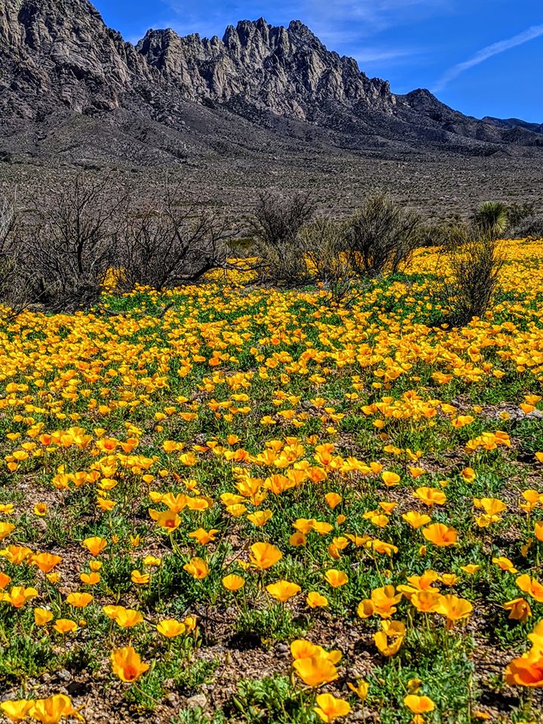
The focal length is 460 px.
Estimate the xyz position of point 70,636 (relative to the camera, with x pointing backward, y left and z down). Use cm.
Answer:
(-240, 105, 143)

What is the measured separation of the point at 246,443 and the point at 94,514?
1432mm

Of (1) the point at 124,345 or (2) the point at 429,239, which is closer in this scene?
(1) the point at 124,345

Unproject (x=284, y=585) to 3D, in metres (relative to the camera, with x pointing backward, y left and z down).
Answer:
(-2.01, -0.06, 0.98)

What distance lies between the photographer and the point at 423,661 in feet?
6.80

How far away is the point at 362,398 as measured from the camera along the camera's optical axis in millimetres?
5113

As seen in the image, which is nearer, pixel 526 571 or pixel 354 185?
pixel 526 571

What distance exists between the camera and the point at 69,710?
1.60 meters

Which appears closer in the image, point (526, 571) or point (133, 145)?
point (526, 571)

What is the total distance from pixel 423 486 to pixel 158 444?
97.6 inches

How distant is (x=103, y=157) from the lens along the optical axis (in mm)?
61875

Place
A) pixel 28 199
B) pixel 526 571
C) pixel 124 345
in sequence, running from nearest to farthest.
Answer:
pixel 526 571
pixel 124 345
pixel 28 199

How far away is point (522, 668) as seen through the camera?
4.73 ft

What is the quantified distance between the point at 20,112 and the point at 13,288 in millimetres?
86522

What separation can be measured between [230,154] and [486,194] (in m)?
50.6

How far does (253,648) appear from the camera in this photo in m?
2.29

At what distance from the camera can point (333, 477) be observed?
12.2ft

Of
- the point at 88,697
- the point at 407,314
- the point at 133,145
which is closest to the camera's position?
the point at 88,697

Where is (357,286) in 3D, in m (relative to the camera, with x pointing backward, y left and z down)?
(-10.11, -1.88, -1.65)

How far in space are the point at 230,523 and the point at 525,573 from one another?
184cm

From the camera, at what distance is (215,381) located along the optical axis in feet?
16.8

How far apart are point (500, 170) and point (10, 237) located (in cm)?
6813

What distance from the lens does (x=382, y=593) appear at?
6.68ft
